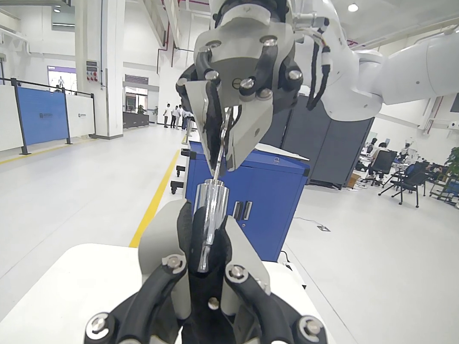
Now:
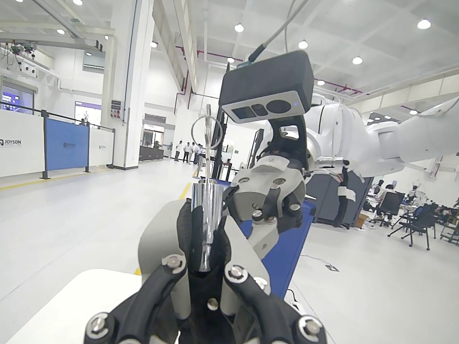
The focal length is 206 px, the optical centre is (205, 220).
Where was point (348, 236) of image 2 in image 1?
[340, 196]
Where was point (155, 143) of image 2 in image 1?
[139, 107]
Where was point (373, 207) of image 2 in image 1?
[366, 166]
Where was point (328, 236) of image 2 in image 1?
[320, 197]
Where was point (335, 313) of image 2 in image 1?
[326, 271]
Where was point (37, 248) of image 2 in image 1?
[26, 227]
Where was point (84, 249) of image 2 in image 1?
[75, 225]
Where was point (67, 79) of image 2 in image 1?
[36, 42]
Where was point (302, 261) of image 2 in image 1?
[295, 223]
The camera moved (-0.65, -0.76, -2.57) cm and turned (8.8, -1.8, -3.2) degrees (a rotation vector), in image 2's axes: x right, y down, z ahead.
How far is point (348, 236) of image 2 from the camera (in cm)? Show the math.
Same point in image 1: (340, 196)
Lens distortion: small
Without the rotation = (340, 196) rotated by (-8.8, 1.8, 3.2) degrees = (349, 235)
Parallax in x = 349 - 348 = 1 px, too small to triangulate
Depth by eye ~ 381.3 cm
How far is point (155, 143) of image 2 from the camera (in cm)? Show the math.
Same point in image 1: (139, 107)
Lens distortion: small
Without the rotation = (139, 107) rotated by (-8.8, 1.8, 3.2) degrees = (155, 143)
Parallax in x = 155 - 155 = 0 px, too small to triangulate
Depth by eye ~ 702.2 cm
